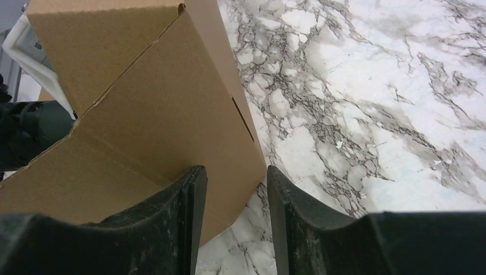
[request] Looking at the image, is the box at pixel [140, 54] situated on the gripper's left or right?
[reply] Left.
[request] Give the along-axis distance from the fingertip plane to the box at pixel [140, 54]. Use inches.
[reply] 0.3 inches.
